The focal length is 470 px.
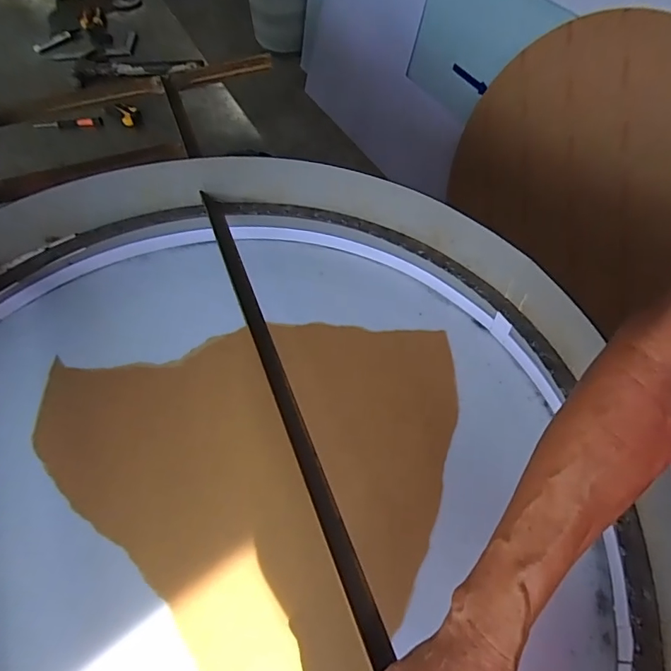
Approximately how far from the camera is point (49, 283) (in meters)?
0.71

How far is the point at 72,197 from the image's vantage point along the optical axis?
65.7 cm

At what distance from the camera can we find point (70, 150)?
0.95m

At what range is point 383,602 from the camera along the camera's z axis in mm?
450

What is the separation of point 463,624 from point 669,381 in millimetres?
217

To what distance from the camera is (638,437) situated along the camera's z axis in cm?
31.3

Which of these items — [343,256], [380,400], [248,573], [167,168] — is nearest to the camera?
[248,573]

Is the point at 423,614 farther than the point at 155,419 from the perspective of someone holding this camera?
No

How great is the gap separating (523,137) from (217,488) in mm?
1335

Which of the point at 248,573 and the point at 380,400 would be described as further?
the point at 380,400

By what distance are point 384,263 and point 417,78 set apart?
1.33 metres

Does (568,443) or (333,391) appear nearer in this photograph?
(568,443)

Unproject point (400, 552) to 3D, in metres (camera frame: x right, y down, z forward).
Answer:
(0.068, 0.228, 0.492)

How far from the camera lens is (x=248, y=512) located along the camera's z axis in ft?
1.81

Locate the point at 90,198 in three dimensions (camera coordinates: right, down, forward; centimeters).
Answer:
(-35.0, -19.6, 66.8)

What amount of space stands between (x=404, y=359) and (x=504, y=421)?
145 millimetres

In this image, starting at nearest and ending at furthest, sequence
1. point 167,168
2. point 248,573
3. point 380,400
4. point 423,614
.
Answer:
point 423,614 < point 248,573 < point 380,400 < point 167,168

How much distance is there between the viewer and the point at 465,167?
153.1 cm

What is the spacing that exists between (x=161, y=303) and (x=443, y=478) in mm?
523

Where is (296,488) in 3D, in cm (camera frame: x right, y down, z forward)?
(-4.8, 18.6, 57.0)

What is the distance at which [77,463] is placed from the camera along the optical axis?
585 millimetres

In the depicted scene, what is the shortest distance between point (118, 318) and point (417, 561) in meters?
0.57

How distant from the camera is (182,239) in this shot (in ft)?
2.50
